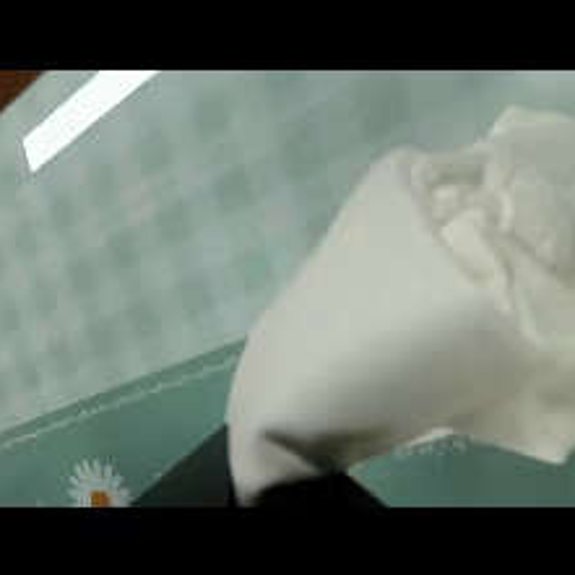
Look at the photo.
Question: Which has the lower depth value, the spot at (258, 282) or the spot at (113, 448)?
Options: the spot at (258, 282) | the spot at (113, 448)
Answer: the spot at (258, 282)

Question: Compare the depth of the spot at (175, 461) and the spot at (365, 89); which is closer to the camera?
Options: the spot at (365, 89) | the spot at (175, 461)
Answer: the spot at (365, 89)

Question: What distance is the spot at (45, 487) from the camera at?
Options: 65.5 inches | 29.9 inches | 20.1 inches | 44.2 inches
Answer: 29.9 inches

